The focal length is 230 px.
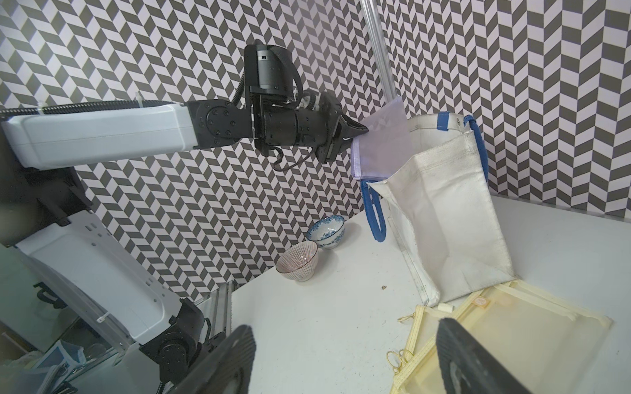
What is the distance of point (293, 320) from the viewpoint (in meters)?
0.470

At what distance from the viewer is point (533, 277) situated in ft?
1.114

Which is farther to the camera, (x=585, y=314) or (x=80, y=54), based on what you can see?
(x=80, y=54)

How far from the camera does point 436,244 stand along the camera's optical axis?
1.078ft

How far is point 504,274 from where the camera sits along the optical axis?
32.4 centimetres

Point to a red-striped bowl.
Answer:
(298,262)

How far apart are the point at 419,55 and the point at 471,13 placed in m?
0.154

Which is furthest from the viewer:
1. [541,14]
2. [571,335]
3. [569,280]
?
[541,14]

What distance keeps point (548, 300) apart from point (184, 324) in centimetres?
57.9

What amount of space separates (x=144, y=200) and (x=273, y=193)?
31.6cm

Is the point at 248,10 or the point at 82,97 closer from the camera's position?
the point at 82,97

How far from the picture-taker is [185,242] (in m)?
0.649

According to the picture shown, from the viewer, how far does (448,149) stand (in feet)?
0.972

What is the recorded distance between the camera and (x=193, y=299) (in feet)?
2.260

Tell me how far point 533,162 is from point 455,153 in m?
0.303

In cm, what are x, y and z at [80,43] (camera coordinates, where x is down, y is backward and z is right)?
(-28.7, -50.9, -47.0)

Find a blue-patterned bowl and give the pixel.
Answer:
(326, 231)

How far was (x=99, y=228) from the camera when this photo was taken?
364mm

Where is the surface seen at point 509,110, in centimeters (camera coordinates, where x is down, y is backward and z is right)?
(-16.7, -44.9, 40.1)
